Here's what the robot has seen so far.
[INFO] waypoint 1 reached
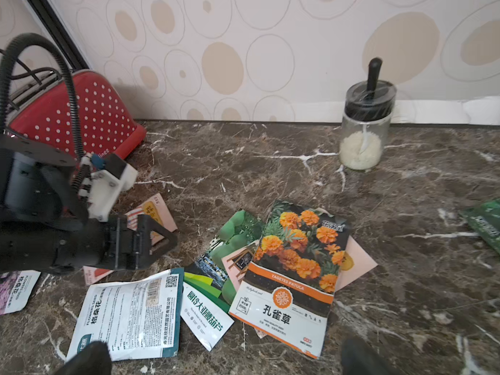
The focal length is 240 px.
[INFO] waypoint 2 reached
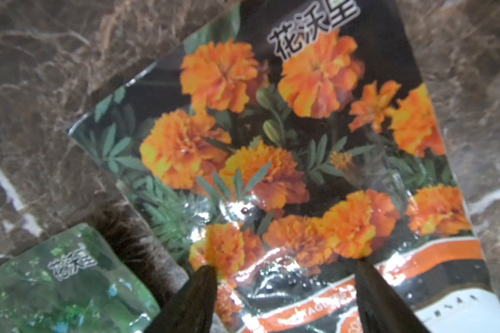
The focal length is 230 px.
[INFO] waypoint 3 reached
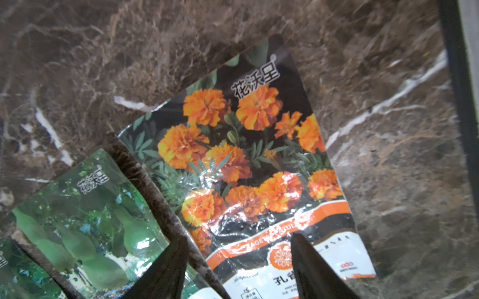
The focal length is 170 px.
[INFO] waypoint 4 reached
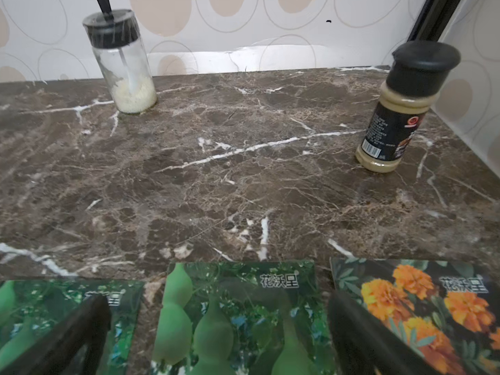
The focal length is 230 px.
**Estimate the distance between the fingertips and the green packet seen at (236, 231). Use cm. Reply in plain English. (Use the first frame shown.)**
I'd put it at 29.3cm.

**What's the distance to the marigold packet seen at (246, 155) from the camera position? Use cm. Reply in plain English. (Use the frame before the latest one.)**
Roughly 11.2cm.

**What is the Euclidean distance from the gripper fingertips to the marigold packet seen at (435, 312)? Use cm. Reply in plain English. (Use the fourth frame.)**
Roughly 16.4cm.

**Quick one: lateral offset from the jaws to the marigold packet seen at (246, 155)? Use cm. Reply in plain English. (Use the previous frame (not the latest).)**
Close to 0.4cm to the right.

